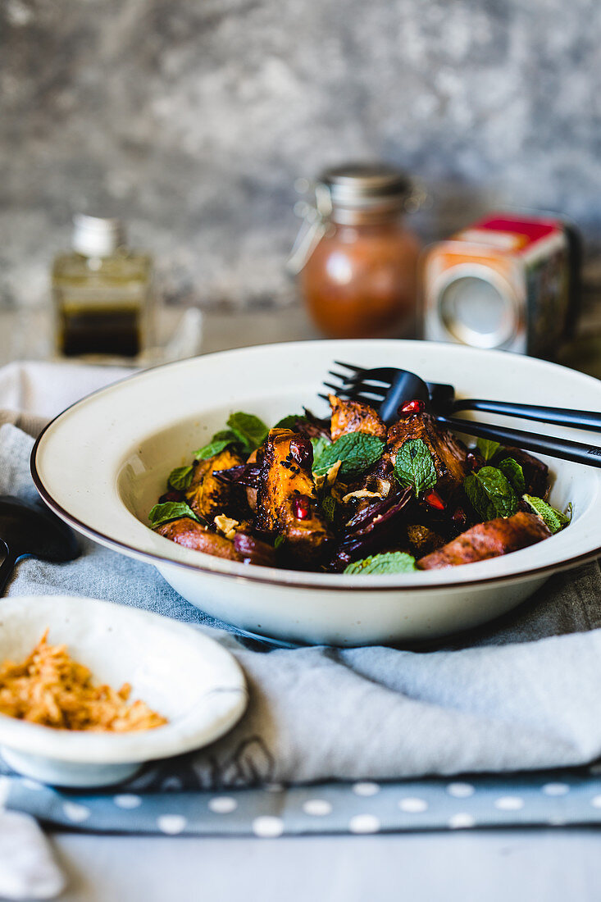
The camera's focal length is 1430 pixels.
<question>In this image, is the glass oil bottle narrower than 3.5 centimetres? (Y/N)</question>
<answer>N</answer>
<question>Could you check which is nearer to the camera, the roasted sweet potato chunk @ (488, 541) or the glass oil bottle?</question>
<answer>roasted sweet potato chunk</answer>
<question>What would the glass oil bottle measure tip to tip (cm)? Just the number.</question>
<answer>9.8</answer>
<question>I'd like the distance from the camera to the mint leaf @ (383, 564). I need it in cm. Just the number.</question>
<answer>66.5</answer>
